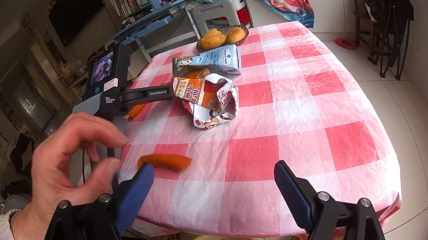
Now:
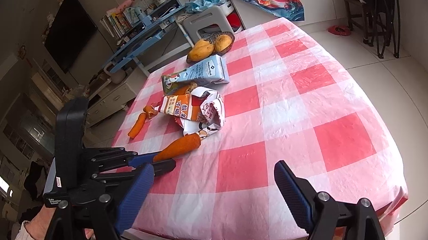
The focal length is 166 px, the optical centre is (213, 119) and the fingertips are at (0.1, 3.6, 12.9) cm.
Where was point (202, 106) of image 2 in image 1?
[219, 92]
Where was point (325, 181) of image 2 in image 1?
[334, 179]
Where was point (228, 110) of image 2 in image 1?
[240, 100]
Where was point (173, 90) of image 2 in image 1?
[182, 73]
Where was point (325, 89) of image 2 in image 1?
[336, 94]
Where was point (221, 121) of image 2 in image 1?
[236, 110]
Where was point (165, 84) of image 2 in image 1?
[176, 66]
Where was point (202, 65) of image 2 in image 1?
[218, 52]
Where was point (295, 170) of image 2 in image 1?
[307, 166]
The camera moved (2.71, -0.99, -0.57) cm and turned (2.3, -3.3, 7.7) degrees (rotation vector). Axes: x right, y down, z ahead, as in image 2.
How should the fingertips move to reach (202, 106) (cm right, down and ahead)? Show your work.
Same point in image 1: (219, 92)
Lens distortion: small
Corrected for the turn = (219, 92) rotated by (-2.3, 3.3, -7.7) degrees = (225, 98)
Disparity in x = 225 − 202 = 23 px
Pixels from centre = 225 − 213 = 12 px
Depth = (focal length × move right − pixels from centre × move ahead) ÷ disparity = (166 × 2.71 − 12 × (-0.57)) ÷ 23 = (449.86 − (-6.84)) ÷ 23 = 456.7 ÷ 23 = 19.9 cm
Right of the camera = (x − centre x) × depth ÷ focal length = (202 − 213) × 19.9 ÷ 166 = -1.3 cm
Down from the camera = (y − centre y) × depth ÷ focal length = (106 − 119) × 19.9 ÷ 166 = -1.6 cm
From the fingertips = (right, down, depth) − fingertips = (-1.3, -1.6, 19.9) − (0.1, 3.6, 12.9) = (-1.4, -5.2, 7.0) cm
Between the fingers? no
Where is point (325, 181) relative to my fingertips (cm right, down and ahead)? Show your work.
Same point in image 1: (334, 179)
Lens distortion: too large to triangulate
Depth ≈ 11.1 cm
Right of the camera ≈ 9.6 cm
Down from the camera ≈ 5.3 cm
From the fingertips = (right, down, depth) − fingertips = (9.6, 5.3, 11.1) − (0.1, 3.6, 12.9) = (9.5, 1.7, -1.8) cm
Between the fingers? no
